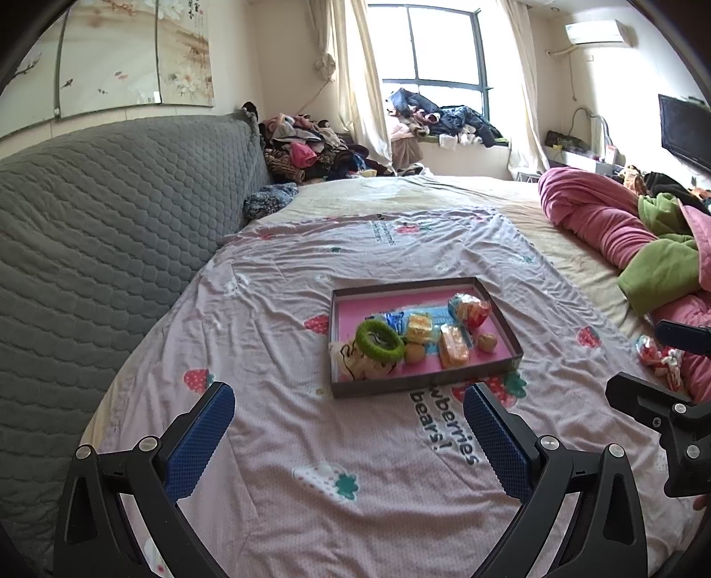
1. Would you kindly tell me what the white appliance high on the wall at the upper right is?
It is an air conditioner.
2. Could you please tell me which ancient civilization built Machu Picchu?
The Inca civilization built Machu Picchu.
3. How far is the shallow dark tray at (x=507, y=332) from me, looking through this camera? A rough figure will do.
41 centimeters
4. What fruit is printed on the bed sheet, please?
Strawberries
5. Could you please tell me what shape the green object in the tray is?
It is shaped like a ring.
